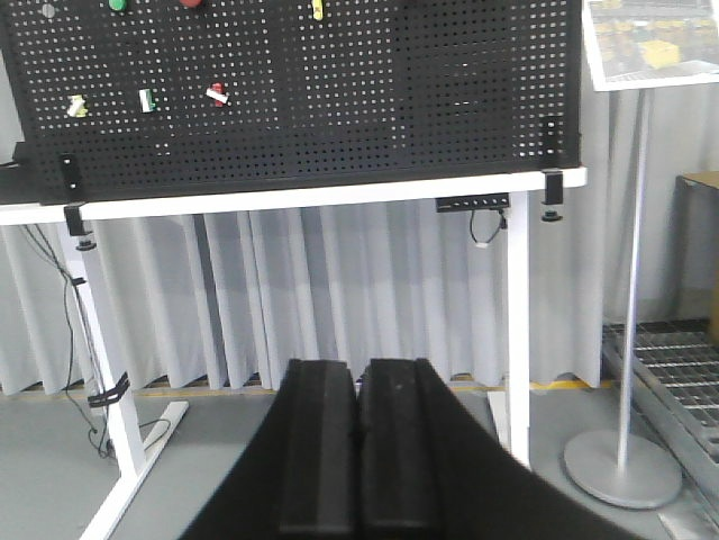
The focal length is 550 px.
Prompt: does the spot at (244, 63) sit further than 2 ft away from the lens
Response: Yes

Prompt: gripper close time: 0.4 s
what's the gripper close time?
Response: 0.4 s

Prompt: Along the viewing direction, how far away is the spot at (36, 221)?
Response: The range from the camera to the spot at (36, 221) is 3.5 ft.

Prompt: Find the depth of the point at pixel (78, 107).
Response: The point at pixel (78, 107) appears at a camera distance of 3.2 ft.

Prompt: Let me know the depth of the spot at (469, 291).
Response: The image puts the spot at (469, 291) at a depth of 5.9 ft.

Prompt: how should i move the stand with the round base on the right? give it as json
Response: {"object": "stand with round base", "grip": "hold the pole firmly", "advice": "keep it upright and move it slowly so it doesn't tip"}

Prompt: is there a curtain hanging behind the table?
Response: yes, there is

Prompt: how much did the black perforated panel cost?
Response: can't tell from the photo

